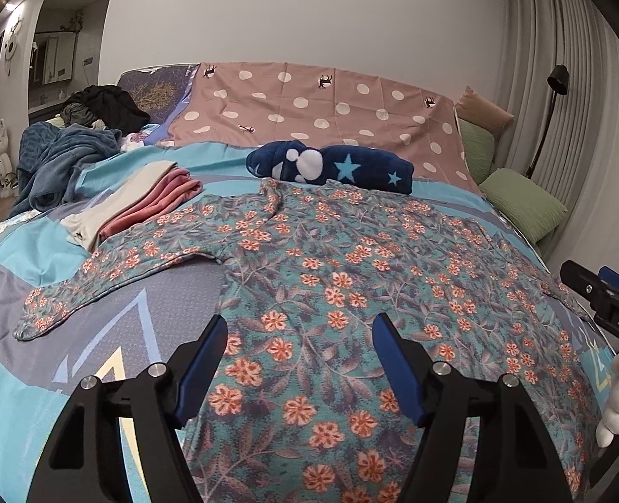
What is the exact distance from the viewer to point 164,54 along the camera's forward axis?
0.968 m

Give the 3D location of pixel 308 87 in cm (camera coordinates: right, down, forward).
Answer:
(0.1, -80.6, 107.9)

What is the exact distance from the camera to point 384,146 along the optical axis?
101.7 cm

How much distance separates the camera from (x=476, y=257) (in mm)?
332

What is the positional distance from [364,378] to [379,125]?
120.5 cm

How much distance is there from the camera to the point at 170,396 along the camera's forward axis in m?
0.060

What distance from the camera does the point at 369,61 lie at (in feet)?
3.669

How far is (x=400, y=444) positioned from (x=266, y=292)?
15.3 cm

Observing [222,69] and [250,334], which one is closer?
[250,334]

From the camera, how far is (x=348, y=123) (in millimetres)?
1073

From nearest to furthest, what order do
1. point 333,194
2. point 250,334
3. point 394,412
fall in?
point 394,412 < point 250,334 < point 333,194

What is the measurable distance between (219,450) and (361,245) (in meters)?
0.251

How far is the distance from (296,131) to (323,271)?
2.822 ft

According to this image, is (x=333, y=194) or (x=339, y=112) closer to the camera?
(x=333, y=194)

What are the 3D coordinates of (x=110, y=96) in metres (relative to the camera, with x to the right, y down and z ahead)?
(-0.917, -0.724, 0.753)

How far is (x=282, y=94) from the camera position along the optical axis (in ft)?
3.475

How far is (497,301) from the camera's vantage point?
255mm

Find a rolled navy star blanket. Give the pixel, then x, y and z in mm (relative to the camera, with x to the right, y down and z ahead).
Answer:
(333, 166), at (49, -172, 501)
